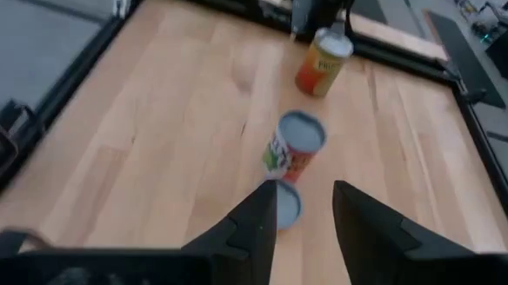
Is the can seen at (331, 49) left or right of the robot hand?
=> That's right.
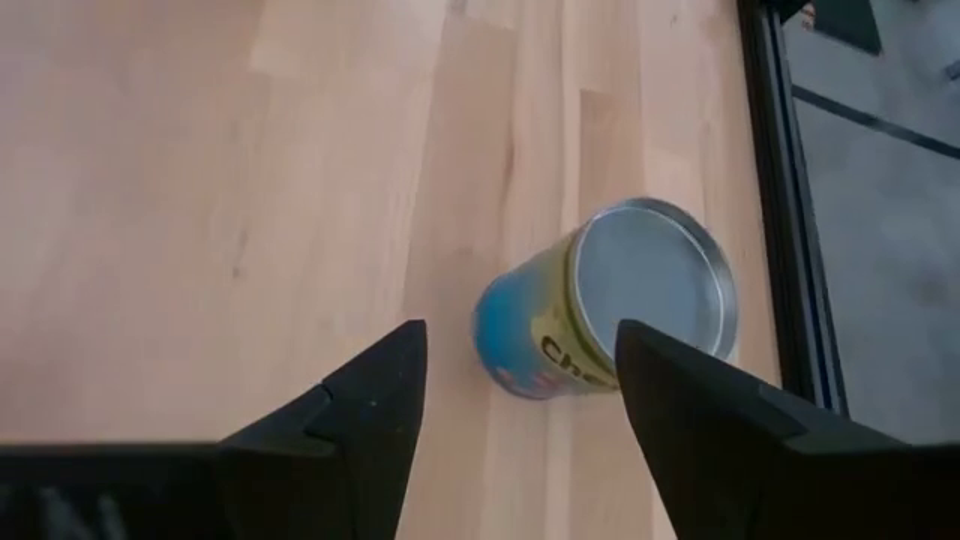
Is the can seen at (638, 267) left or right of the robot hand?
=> That's right.
